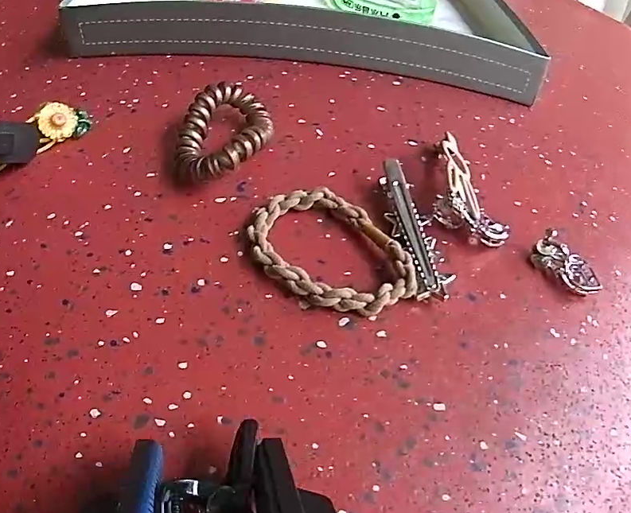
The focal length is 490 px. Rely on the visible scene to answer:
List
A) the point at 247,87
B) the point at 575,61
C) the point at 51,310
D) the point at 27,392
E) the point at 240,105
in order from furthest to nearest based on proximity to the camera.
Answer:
the point at 575,61 > the point at 247,87 > the point at 240,105 > the point at 51,310 > the point at 27,392

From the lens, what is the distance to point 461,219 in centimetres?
18.9

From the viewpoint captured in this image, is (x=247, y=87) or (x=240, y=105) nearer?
(x=240, y=105)

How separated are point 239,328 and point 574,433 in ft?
0.407

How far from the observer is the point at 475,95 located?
279mm

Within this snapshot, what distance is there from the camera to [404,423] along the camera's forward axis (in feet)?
0.467

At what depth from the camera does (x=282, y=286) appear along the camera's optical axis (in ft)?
0.551

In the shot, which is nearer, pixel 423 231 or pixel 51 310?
pixel 51 310

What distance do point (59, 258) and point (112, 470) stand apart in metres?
0.085

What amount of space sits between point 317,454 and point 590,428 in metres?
0.103

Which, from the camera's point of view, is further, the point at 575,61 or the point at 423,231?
the point at 575,61

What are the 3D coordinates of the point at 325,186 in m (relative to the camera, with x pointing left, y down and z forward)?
(-0.005, -0.029, 0.204)

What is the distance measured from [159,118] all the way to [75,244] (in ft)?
0.281

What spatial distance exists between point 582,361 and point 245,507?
13.9 cm

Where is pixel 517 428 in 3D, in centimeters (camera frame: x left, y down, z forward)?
(-7.0, 5.3, 14.6)

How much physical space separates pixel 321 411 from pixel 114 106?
18.4cm

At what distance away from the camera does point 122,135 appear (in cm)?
21.4

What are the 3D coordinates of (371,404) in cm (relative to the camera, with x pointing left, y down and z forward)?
(-1.8, 4.4, 14.5)

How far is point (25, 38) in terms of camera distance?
11.49 inches

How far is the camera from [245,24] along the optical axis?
0.829 ft

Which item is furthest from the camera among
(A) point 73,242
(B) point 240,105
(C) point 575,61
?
(C) point 575,61

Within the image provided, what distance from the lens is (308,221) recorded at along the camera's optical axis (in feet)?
0.621

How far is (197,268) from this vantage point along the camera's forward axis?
16.9cm
